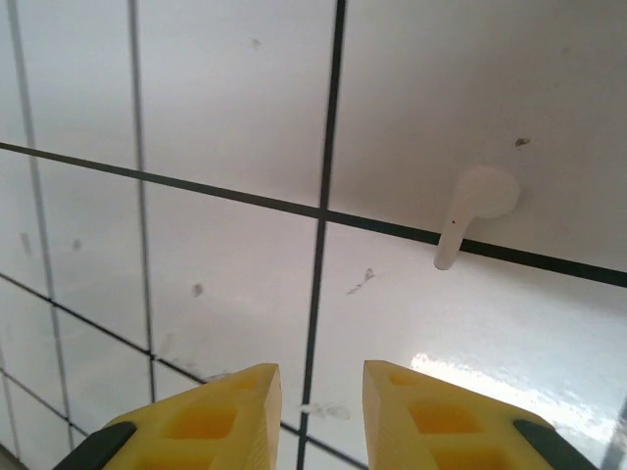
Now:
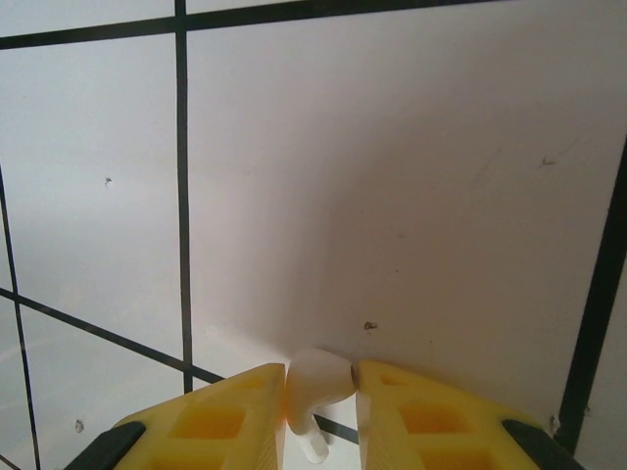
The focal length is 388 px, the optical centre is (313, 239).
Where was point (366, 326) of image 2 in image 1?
[518, 143]
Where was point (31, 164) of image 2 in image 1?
[171, 39]
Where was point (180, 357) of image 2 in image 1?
[316, 204]
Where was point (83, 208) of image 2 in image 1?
[225, 74]
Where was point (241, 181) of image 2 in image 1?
[402, 23]
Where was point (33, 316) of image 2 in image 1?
[157, 191]
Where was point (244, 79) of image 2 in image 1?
out of view
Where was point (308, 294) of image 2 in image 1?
[460, 121]
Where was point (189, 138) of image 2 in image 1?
out of view
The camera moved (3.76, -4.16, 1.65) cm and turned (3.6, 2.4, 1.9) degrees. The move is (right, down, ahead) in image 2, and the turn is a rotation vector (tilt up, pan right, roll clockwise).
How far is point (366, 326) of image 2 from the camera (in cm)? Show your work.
Match in image 1: (518, 143)
Lens distortion: small
Corrected for the turn = (518, 143) rotated by (-3.6, -2.4, -1.9) degrees = (492, 164)
Parallax in y = 164 − 326 = -162 px
Pixels from centre = 164 − 239 = -75 px
Depth = (focal length × move down − pixels from centre × move ahead) / parallax = (388 × (-4.16) − (-75) × 1.65) / (-162) = (-1614.08 − (-123.75)) / (-162) = -1490.33 / (-162) = 9.2 cm
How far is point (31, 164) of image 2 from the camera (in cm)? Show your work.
Match in image 1: (171, 39)
Lens distortion: small
Corrected for the turn = (171, 39) rotated by (-3.6, -2.4, -1.9) degrees = (151, 71)
Parallax in x = 151 − 31 = 120 px
Pixels from centre = 151 − 313 = -162 px
Depth = (focal length × move right − pixels from centre × move ahead) / parallax = (388 × 3.76 − (-162) × 1.65) / 120 = (1458.88 − (-267.3)) / 120 = 1726.18 / 120 = 14.4 cm
